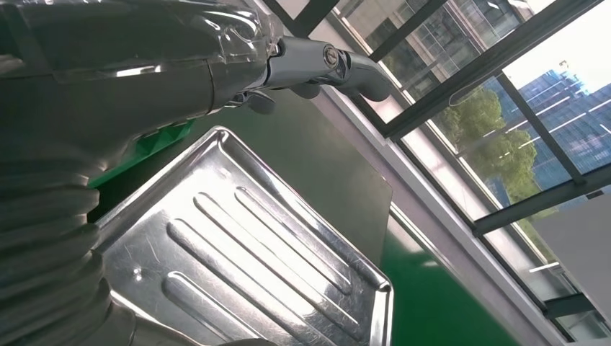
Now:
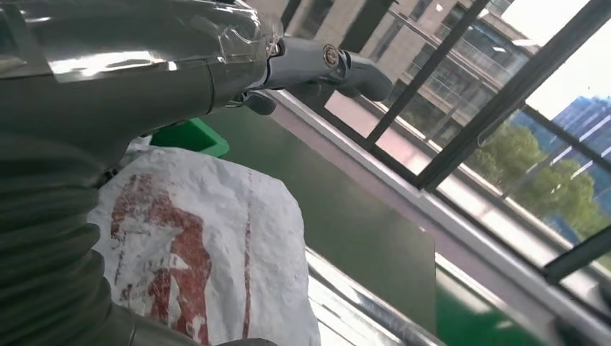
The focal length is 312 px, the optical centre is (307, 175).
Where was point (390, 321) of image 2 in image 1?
[346, 252]
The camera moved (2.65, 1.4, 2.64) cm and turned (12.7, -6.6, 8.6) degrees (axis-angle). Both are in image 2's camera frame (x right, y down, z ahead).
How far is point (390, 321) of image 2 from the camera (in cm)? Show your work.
Same point in image 1: (346, 252)
Lens distortion: small
Corrected for the turn = (346, 252) rotated by (-12.7, 6.6, -8.6) degrees = (406, 323)
Disparity in x = 406 - 390 = 16 px
Pixels from centre = 406 - 307 = 99 px
Depth = (focal length * move right - pixels from centre * move ahead) / disparity = (312 * 2.65 - 99 * 2.64) / 16 = (826.8 - 261.36) / 16 = 565.44 / 16 = 35.3 cm
